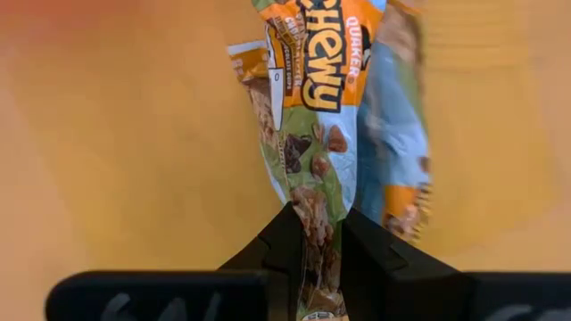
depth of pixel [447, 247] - 0.143 m.
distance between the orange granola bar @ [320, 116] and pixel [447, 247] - 0.107 m.
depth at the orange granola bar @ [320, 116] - 0.083 m.
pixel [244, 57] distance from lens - 0.128 m.
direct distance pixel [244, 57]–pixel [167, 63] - 0.034 m.
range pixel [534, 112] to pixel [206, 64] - 0.160 m.
